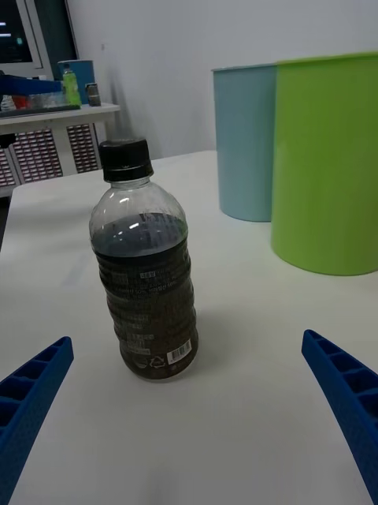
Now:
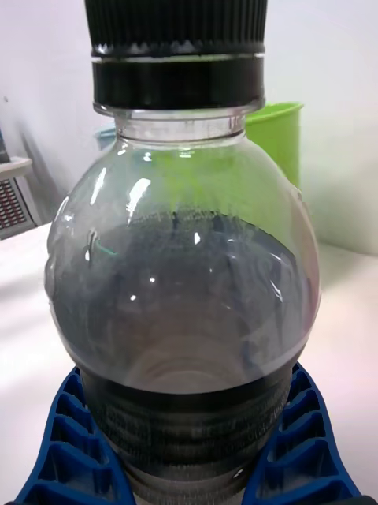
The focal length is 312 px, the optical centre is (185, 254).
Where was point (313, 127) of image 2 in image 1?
out of view
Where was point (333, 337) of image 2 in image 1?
out of view
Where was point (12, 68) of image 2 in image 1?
[117, 12]
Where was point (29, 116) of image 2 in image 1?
[123, 63]
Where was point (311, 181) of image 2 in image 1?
out of view
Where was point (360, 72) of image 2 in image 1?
out of view
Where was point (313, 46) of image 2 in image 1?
out of view
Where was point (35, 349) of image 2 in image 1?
hidden
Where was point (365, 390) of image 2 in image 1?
out of view
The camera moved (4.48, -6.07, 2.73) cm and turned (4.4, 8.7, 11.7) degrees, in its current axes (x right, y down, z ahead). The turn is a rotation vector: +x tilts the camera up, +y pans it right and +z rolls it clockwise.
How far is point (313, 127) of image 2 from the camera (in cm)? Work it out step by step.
Match in image 1: out of view, so can't triangulate
Estimated depth ≈ 43.2 cm
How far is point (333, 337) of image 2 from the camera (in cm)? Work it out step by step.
Match in image 1: out of view, so can't triangulate
Estimated depth ≈ 32.1 cm
